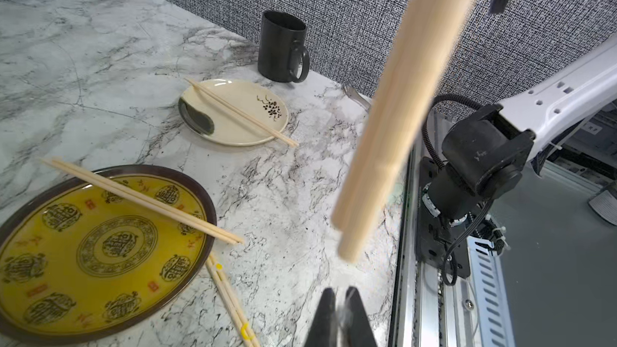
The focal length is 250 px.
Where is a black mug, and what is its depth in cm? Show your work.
Position in the image: (283, 52)
Opposite edges: (259, 45), (305, 48)
Size in the image = √((305 − 259)² + (48 − 45)²) = 46 px
Physical size ≈ 8.4 cm
Distance from the camera = focal length × physical size / size in the image = 250 × 8.4 / 46 = 45.7 cm
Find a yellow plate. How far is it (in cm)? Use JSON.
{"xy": [86, 260], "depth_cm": 20.1}
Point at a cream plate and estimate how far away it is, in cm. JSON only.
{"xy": [208, 119], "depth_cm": 34.8}
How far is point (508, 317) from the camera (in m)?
0.291
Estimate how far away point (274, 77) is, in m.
0.473
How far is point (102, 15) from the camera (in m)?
0.444
